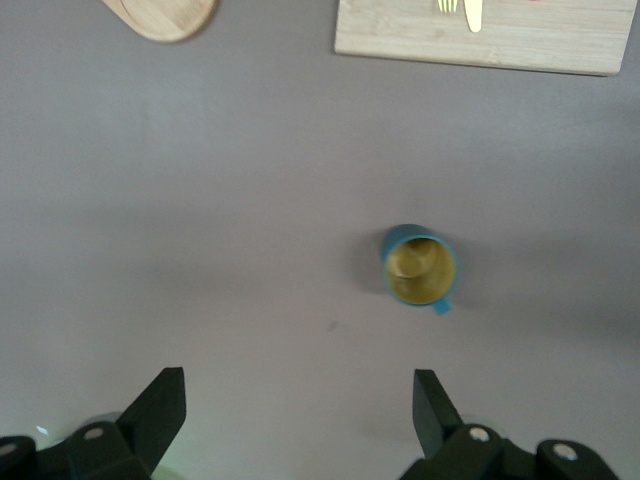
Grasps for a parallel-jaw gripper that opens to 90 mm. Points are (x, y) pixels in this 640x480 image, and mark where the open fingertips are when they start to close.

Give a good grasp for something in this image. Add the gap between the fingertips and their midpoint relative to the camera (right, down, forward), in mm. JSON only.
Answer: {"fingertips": [[380, 268], [456, 268]], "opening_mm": 90, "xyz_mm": [113, 29, 462]}

